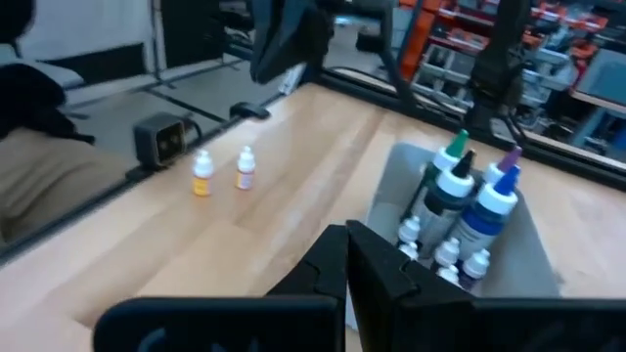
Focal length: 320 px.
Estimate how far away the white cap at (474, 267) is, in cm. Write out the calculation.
True span: about 2.6 cm
Edges: (470, 277), (484, 249)
Span in pixels = sqrt((484 - 470)^2 + (277 - 249)^2) = 31 px
Distance from the camera = focal length * true span / span in pixels = 320 * 2.6 / 31 = 26.8 cm
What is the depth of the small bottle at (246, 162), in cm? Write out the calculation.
True span: about 4.6 cm
Edges: (244, 189), (248, 147)
Span in pixels = sqrt((248 - 244)^2 + (189 - 147)^2) = 42 px
Distance from the camera = focal length * true span / span in pixels = 320 * 4.6 / 42 = 35.0 cm
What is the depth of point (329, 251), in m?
0.079
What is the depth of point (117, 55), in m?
2.137
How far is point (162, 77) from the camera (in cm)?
251.4
